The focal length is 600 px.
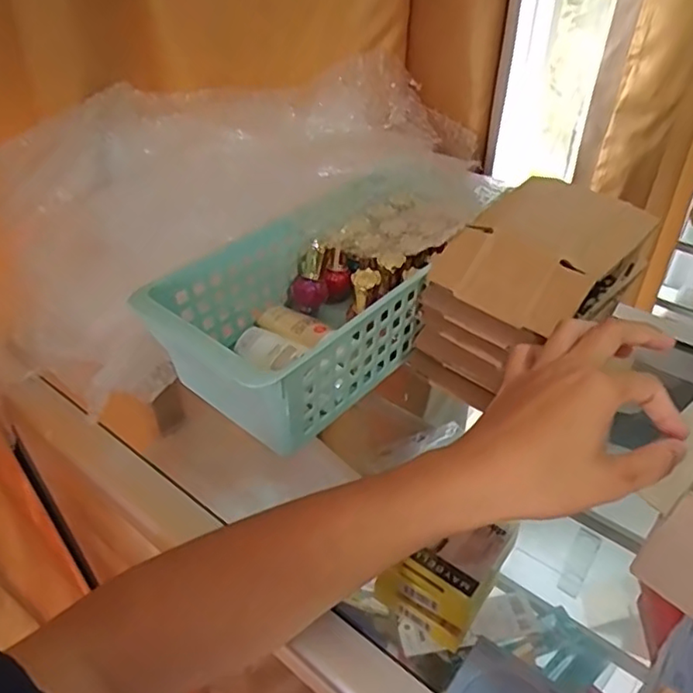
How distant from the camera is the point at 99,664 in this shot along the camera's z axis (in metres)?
0.277

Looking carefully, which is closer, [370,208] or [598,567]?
[370,208]

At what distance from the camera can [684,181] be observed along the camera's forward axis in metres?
1.255

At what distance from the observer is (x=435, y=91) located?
2.075ft

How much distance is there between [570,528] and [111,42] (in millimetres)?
716

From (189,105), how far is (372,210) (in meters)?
0.191

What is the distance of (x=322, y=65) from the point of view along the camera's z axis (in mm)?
606

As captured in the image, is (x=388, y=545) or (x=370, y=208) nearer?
(x=388, y=545)

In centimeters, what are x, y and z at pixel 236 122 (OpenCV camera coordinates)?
(-10.1, -20.7, 55.8)

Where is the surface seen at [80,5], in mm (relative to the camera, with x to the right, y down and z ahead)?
(-209, -268, 475)

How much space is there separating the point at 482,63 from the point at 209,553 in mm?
499

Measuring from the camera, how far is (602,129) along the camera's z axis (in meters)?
1.024

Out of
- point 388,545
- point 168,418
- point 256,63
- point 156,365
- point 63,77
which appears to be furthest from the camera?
point 168,418

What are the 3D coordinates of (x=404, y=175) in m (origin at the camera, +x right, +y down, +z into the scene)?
(0.050, -0.148, 0.525)

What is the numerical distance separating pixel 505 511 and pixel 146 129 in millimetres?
423

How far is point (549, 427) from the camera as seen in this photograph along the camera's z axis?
29.2cm

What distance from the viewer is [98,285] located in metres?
0.513

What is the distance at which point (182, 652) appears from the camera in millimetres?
284

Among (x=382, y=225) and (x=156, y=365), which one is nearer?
(x=156, y=365)

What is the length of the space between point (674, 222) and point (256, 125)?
1091mm

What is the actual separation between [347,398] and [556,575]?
491mm

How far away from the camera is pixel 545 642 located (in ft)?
2.326

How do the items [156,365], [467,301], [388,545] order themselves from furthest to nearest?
[156,365], [467,301], [388,545]
